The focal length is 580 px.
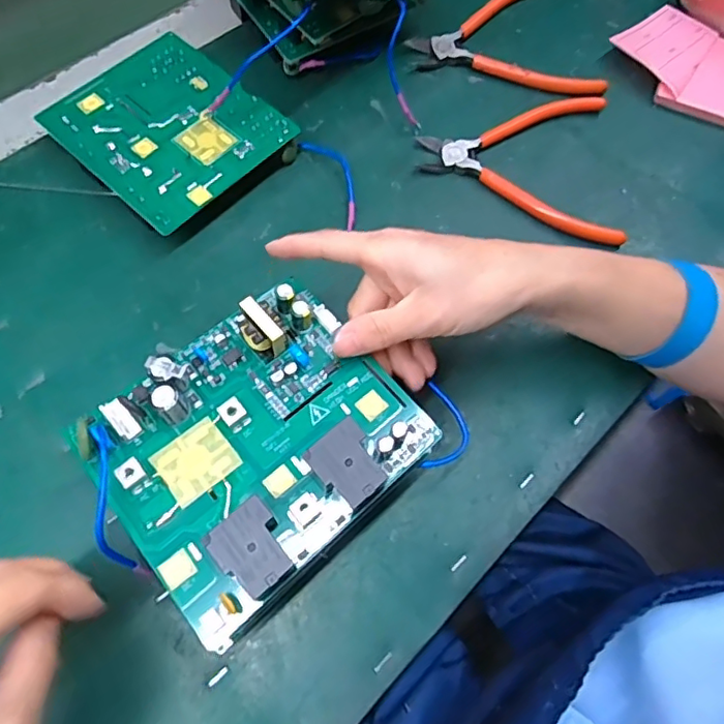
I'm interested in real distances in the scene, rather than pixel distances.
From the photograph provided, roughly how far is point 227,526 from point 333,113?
0.968 feet

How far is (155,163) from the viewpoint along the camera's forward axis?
0.359 meters

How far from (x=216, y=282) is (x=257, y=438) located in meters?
0.126

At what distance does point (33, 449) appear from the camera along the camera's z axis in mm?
320

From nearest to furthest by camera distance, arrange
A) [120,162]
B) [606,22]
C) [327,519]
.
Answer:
[327,519], [120,162], [606,22]

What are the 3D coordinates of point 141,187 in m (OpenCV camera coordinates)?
(-0.136, -0.108, 0.353)

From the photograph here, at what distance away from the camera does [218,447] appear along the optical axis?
10.70 inches

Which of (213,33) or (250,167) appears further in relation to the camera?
(213,33)

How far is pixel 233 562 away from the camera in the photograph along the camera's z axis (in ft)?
0.776

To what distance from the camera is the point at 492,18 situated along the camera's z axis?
0.445 meters

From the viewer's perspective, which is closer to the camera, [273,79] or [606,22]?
[273,79]

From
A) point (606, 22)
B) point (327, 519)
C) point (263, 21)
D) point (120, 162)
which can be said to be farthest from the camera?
point (606, 22)

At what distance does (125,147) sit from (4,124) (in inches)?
4.08

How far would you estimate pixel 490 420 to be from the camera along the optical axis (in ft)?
1.106

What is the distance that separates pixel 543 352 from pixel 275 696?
0.231m

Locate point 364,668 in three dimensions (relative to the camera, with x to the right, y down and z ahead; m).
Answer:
(0.002, 0.143, 0.291)

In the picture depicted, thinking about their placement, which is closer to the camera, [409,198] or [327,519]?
[327,519]

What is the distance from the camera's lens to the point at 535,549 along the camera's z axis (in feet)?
1.537

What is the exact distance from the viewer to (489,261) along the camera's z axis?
0.262 m

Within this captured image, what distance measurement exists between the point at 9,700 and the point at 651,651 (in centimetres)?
22.9

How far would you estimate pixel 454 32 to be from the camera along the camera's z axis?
0.420m

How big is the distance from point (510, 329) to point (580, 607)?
7.68 inches

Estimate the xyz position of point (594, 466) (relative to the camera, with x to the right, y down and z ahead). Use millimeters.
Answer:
(428, 188, 1082)
